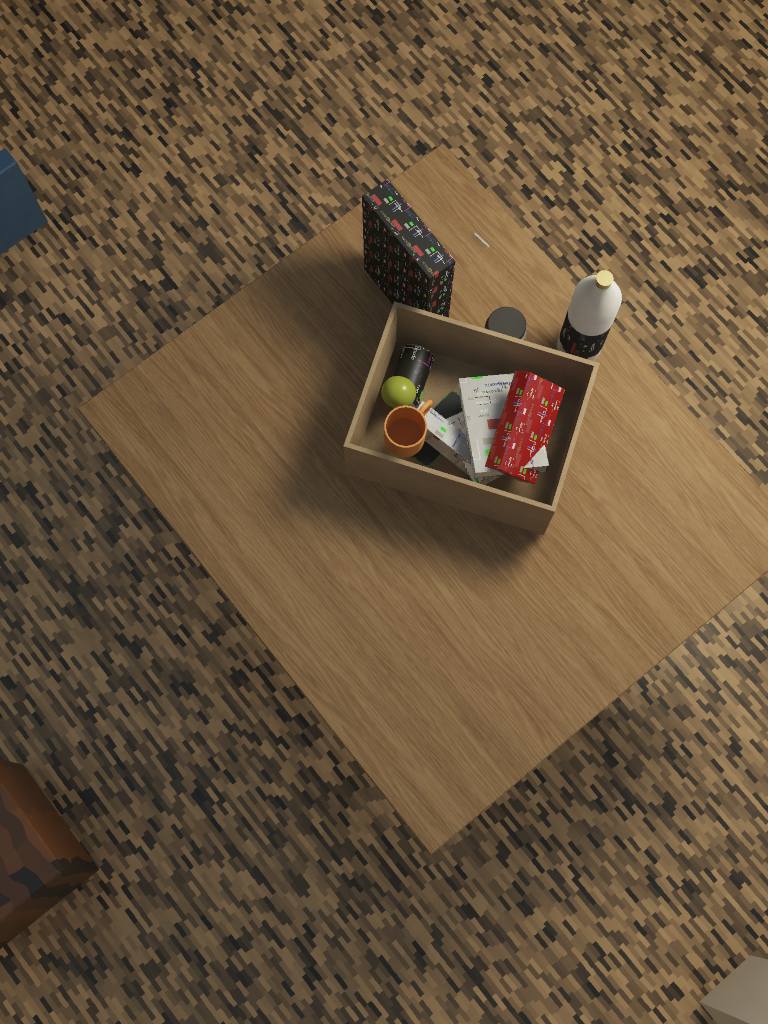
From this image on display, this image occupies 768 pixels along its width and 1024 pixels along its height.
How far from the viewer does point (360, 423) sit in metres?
2.42

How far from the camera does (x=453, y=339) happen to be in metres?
2.48

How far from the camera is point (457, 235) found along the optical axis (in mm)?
2645

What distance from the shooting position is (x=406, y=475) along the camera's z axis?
239.5 centimetres

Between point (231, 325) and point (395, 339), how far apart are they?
0.33m

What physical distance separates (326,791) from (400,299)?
127.5cm

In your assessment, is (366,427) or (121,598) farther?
(121,598)

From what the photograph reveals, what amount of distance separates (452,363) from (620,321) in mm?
1064

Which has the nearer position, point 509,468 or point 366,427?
point 509,468

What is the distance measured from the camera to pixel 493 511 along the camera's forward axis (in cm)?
243.6

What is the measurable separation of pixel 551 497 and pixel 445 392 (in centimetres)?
30.6

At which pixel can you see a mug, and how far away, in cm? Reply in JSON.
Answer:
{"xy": [406, 429], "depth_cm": 241.8}

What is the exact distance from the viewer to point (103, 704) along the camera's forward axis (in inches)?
126.33

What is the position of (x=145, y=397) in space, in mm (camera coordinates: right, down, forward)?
(-471, -226, 2552)

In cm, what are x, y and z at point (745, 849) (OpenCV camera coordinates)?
(87.3, 81.5, 311.8)

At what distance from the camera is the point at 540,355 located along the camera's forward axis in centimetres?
242.0

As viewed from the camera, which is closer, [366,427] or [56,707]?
[366,427]

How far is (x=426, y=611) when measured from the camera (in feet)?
8.00

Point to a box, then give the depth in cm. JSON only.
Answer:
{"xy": [524, 425], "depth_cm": 236.5}
